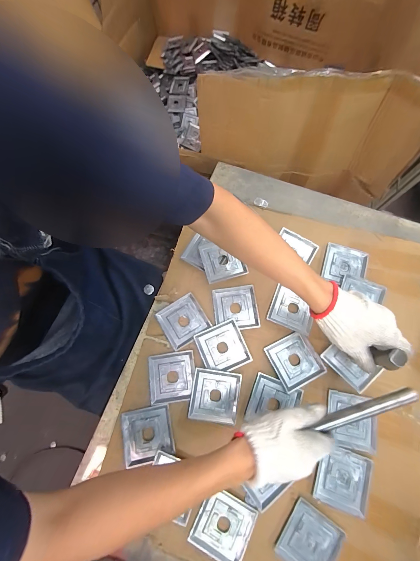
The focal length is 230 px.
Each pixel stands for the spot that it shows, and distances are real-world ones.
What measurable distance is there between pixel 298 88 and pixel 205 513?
849 mm

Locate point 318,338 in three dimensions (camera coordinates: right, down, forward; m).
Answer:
(0.220, 0.118, 0.475)

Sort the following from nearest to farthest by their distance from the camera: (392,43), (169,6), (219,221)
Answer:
1. (219,221)
2. (392,43)
3. (169,6)

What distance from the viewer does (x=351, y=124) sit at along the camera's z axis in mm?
553

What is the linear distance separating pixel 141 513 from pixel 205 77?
782 millimetres

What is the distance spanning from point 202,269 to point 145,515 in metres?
0.391

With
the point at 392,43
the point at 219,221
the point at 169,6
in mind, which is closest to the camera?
the point at 219,221

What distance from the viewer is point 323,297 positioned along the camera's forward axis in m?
0.344

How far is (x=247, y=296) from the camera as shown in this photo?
0.502 meters

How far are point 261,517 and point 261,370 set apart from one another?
23.7 cm

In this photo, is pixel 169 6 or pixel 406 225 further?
pixel 169 6

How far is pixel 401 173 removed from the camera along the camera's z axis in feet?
1.848

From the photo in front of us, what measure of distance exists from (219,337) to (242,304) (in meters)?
0.085

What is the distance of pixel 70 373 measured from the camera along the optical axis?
1.568ft

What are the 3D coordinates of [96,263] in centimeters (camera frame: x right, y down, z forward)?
(-23.4, -3.5, 48.2)

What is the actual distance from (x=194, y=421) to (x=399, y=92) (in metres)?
0.770

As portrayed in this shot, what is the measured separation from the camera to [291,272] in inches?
13.07

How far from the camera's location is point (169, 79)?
3.885 ft

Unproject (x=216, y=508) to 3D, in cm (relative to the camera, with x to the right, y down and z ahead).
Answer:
(1.1, 39.0, 39.9)

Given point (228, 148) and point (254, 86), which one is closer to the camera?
point (254, 86)

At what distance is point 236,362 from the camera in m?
0.461

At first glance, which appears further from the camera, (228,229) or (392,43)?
(392,43)

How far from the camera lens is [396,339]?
1.074 ft
